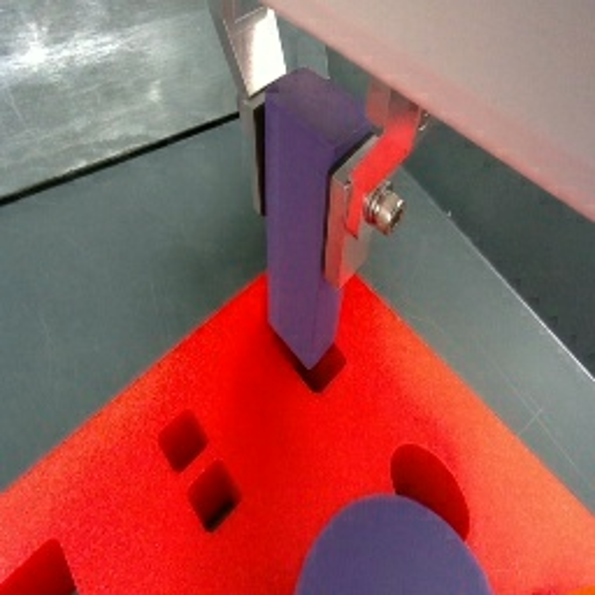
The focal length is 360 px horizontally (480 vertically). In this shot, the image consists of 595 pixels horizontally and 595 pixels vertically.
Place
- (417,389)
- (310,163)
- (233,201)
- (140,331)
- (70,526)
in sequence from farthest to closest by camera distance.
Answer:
(233,201)
(140,331)
(417,389)
(70,526)
(310,163)

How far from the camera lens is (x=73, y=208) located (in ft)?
1.00

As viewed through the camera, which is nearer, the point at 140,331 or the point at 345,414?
the point at 345,414

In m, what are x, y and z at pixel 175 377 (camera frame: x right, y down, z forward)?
(-0.058, 0.030, 0.181)

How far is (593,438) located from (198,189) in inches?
12.65

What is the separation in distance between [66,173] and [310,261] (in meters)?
0.27

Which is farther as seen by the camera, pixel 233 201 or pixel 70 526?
pixel 233 201

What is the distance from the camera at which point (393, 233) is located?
1.004ft

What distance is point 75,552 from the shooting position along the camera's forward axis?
0.471 ft

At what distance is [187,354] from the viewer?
18.7cm

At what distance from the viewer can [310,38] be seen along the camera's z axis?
0.40 m

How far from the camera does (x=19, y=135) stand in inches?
11.81

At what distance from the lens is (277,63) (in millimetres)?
138

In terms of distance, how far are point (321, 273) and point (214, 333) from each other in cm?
7.0

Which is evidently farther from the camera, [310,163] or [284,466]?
[284,466]

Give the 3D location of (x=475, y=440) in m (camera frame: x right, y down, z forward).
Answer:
(0.088, 0.051, 0.172)

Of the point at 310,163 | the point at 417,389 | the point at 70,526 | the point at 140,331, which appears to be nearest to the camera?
the point at 310,163

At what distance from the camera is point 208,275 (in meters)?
0.28

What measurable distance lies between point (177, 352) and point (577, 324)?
26.6 centimetres

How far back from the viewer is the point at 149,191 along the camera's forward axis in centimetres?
31.8

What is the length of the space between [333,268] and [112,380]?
0.547 ft

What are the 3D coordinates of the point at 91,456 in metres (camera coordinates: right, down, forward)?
(-0.089, 0.053, 0.161)

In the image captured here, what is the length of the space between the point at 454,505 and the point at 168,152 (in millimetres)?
317
